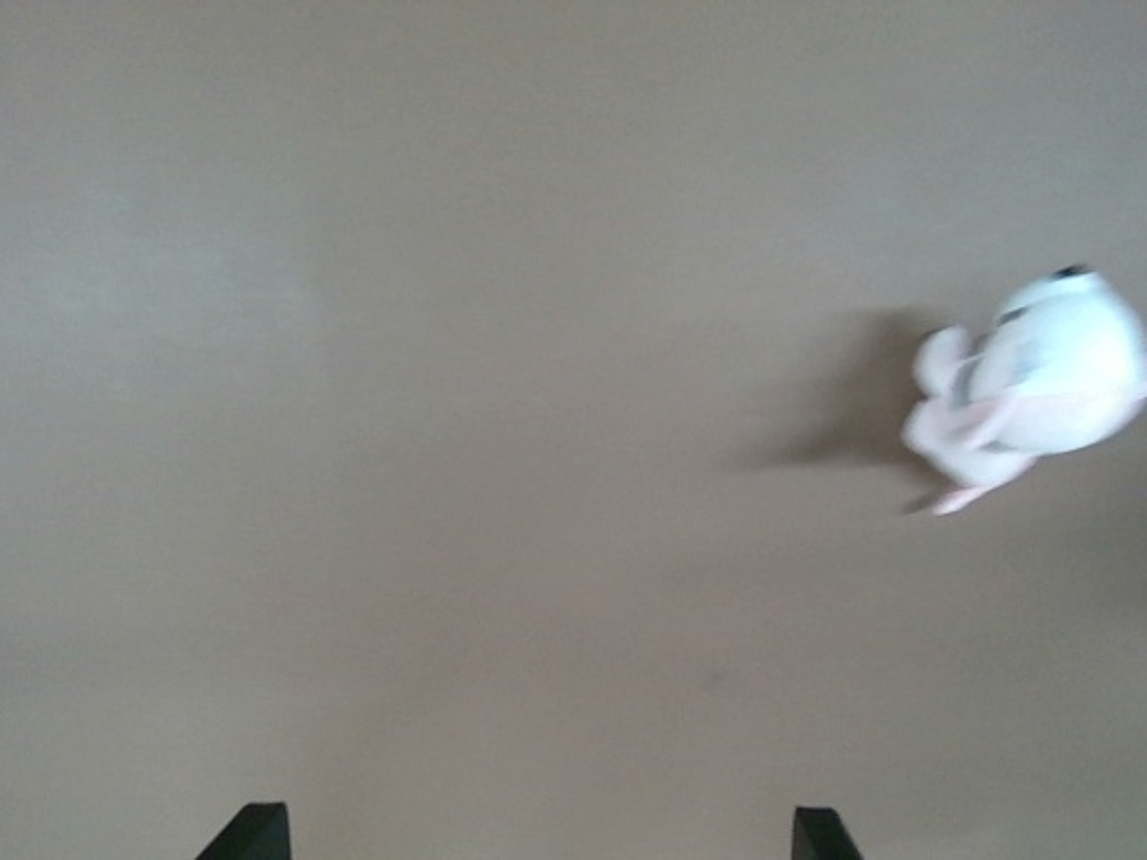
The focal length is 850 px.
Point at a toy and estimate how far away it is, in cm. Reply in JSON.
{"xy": [1062, 374], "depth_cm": 50.9}
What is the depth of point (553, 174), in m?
0.597
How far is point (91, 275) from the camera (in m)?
0.577
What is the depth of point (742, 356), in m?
0.641
